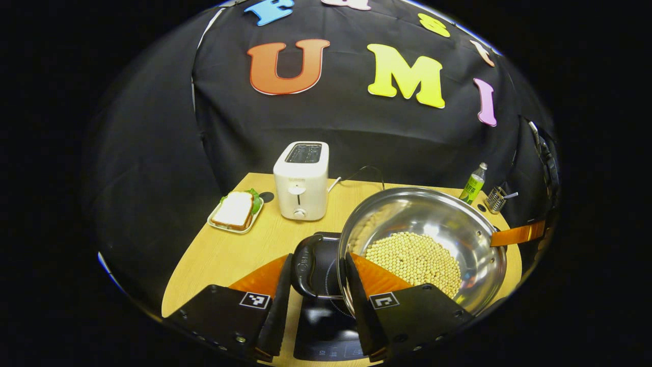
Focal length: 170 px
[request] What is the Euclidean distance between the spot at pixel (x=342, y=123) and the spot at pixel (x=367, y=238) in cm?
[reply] about 47.1 centimetres
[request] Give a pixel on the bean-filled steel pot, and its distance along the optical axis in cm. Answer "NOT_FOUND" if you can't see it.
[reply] (x=433, y=224), 22.7 centimetres
